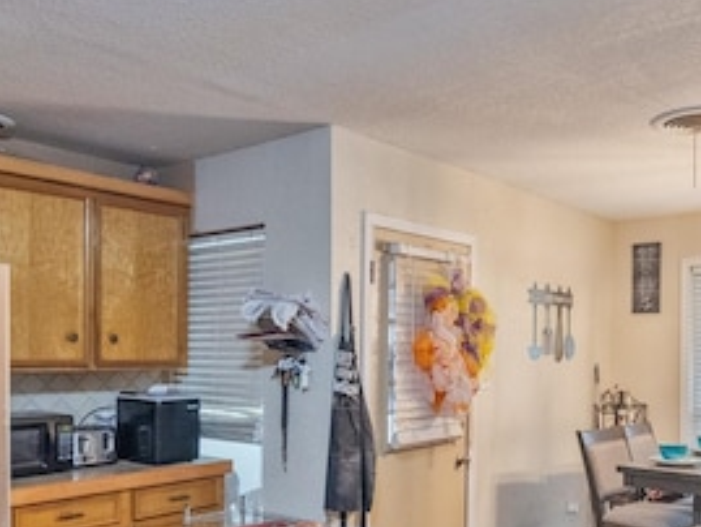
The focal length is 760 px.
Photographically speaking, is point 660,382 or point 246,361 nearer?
point 246,361

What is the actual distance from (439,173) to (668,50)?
1576mm

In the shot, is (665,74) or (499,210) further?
(499,210)

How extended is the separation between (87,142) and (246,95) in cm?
115

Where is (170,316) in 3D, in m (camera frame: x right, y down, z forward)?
(-0.88, 0.28, 3.86)

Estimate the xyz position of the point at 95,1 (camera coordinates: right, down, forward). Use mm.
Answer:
(-692, -707, 2260)

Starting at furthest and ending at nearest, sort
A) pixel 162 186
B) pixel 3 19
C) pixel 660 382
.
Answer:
pixel 660 382 > pixel 162 186 > pixel 3 19

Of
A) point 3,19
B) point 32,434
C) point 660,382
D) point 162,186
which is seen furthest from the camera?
point 660,382

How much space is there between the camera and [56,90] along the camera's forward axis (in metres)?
3.02

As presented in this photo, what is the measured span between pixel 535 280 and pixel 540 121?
1556mm

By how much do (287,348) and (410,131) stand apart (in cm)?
108

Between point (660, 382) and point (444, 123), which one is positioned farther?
point (660, 382)

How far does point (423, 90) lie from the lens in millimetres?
2869

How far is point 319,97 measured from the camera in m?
2.99

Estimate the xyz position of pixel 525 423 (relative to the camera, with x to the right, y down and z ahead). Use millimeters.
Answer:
(1049, 961, 4377)

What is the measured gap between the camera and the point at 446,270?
12.5ft

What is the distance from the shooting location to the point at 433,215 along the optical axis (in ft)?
12.6

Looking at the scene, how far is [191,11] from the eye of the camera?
2303mm

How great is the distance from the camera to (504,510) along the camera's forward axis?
4.14m

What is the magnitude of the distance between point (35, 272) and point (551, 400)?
2992 millimetres

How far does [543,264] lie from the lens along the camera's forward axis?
183 inches

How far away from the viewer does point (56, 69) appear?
2.79 m

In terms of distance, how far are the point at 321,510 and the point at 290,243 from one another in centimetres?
118
